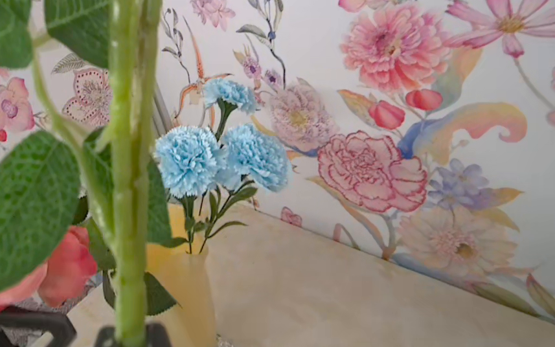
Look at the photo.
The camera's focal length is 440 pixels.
The camera sees the point at x=258, y=94 at a depth of 74.3 centimetres.
The depth of the point at x=242, y=93 is 54.2 centimetres.
The estimated depth of the point at x=455, y=74 from the camera is 55.7 centimetres.
The z-distance from the camera to the point at x=454, y=53 is 54.4 centimetres.
The distance from the camera to the point at x=186, y=218 comes out to 48.0 centimetres.
Depth comparison of the point at x=447, y=124 and the point at x=59, y=342: the farther is the point at x=447, y=124.
